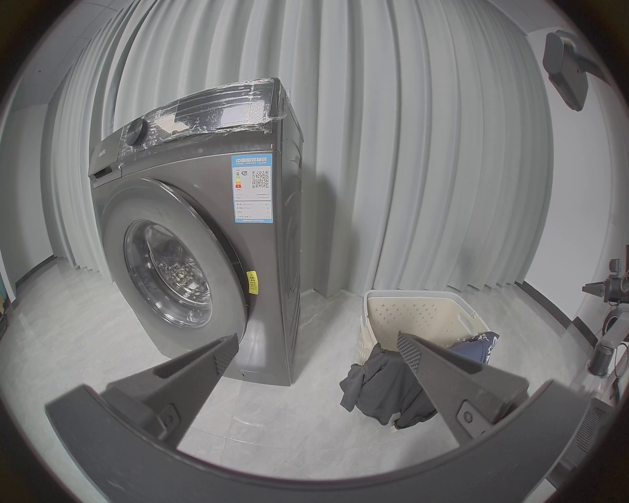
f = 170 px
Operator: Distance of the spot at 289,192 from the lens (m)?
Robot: Looks like 0.361 m.
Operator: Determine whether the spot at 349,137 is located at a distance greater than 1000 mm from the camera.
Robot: Nope
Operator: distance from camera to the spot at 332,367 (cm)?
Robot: It's roughly 60.4 cm from the lens.
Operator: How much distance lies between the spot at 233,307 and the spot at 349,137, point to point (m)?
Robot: Approximately 0.782 m.
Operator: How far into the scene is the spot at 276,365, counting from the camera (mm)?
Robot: I'd say 442 mm.
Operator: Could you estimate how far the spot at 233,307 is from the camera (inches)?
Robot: The camera is 11.7 in from the spot at 233,307.
